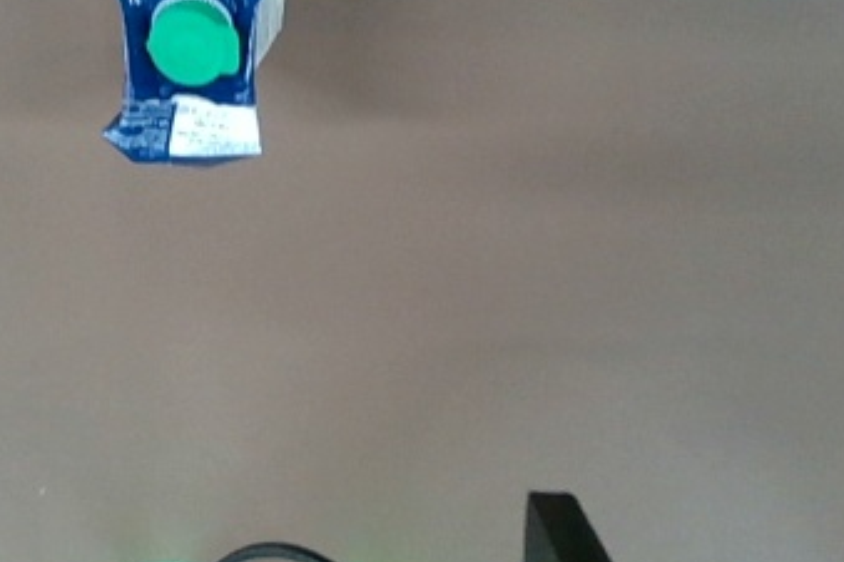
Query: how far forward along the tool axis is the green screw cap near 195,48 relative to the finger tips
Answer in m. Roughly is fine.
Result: 0.21 meters
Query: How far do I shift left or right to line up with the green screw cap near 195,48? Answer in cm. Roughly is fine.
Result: 3 centimeters to the left
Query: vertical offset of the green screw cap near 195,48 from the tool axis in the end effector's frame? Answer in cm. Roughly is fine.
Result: 8 centimeters up
